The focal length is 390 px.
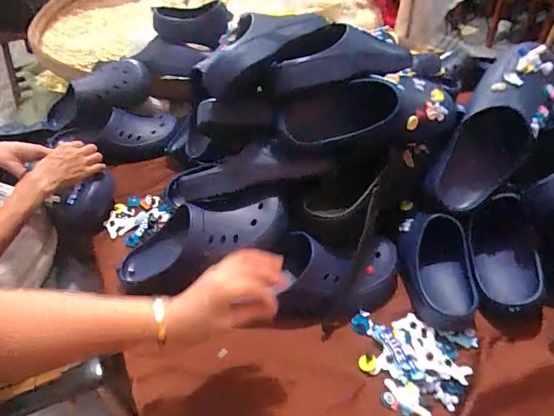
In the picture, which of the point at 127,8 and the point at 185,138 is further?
the point at 127,8

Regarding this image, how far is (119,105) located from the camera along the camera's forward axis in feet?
2.898

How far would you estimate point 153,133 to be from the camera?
890mm

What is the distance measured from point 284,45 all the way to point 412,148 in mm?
261

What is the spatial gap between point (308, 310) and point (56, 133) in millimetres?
791

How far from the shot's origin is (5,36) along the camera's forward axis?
2.028m

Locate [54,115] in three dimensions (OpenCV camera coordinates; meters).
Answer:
(-0.548, -0.227, 0.915)

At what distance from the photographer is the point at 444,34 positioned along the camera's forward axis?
1573 millimetres

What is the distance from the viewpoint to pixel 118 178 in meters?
0.986

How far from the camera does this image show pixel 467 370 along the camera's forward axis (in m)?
0.549

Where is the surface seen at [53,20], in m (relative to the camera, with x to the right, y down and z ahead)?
(-0.883, -0.741, 1.459)

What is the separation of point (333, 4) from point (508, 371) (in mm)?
902

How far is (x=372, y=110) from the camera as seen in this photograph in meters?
0.574

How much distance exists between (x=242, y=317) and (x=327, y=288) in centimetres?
20.6

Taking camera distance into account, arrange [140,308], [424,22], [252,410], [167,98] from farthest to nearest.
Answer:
1. [424,22]
2. [167,98]
3. [252,410]
4. [140,308]

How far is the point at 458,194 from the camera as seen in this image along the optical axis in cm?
63.0

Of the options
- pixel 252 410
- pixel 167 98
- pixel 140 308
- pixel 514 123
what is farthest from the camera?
pixel 167 98

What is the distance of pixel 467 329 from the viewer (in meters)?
0.588

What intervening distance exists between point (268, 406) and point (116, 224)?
43.6cm

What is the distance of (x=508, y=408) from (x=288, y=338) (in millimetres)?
287

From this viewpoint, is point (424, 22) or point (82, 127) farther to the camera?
point (424, 22)

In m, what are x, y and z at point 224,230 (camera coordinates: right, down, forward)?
(-0.081, 0.034, 0.593)

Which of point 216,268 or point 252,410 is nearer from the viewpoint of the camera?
point 216,268
